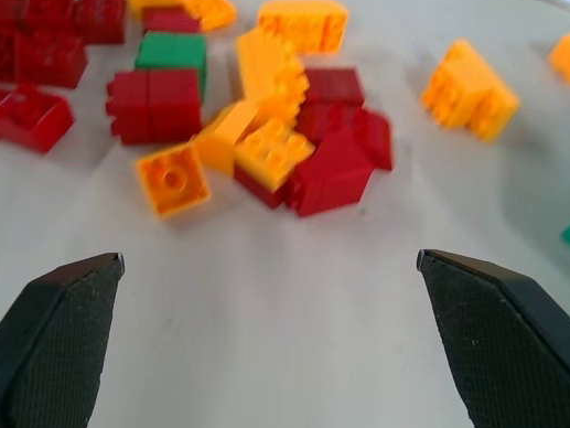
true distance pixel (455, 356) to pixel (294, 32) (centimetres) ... 26.2
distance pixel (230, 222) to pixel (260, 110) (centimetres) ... 6.5
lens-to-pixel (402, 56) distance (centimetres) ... 32.4
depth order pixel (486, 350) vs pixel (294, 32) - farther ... pixel (294, 32)
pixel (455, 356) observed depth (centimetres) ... 8.9
